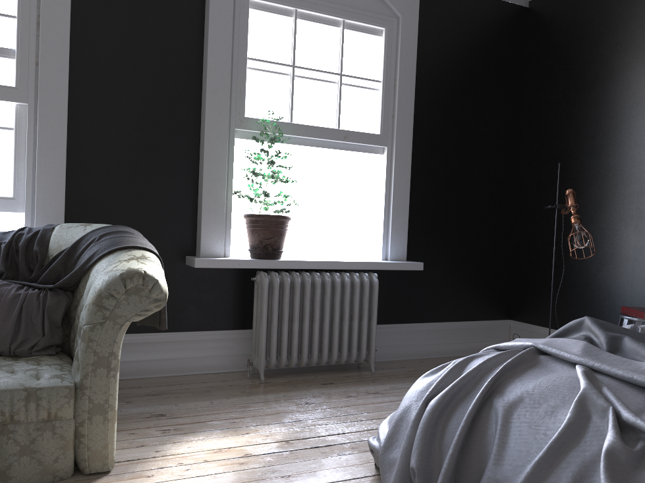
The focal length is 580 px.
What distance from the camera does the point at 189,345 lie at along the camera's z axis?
4484 mm

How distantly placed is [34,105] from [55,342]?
1750 mm

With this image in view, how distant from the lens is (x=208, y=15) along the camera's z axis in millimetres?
4352

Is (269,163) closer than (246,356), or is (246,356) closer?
(269,163)

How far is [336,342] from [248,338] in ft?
2.33

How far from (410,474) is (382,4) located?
4.03 meters

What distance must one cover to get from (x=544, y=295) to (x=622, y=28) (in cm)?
241

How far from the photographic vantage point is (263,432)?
10.8ft

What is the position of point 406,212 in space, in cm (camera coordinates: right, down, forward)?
(74, -26, 515)

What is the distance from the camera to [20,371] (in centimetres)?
273

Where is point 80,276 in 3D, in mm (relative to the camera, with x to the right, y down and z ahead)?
(-1253, 180, 3036)

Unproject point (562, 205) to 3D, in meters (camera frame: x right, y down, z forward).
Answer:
(1.85, -0.28, 4.48)

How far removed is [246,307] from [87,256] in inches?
70.7

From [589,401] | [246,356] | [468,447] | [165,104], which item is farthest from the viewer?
[246,356]

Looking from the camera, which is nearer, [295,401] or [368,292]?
[295,401]

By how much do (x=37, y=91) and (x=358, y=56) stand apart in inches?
98.0

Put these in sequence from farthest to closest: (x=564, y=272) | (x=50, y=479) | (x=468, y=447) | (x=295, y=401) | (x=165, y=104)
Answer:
(x=564, y=272) > (x=165, y=104) > (x=295, y=401) > (x=50, y=479) > (x=468, y=447)

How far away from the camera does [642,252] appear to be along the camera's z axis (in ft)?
15.2

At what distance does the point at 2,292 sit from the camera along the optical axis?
306cm

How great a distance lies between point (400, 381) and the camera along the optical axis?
4532mm

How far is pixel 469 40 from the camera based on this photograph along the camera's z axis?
554 cm

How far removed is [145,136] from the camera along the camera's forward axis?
430 cm

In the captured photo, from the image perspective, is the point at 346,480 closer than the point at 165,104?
Yes
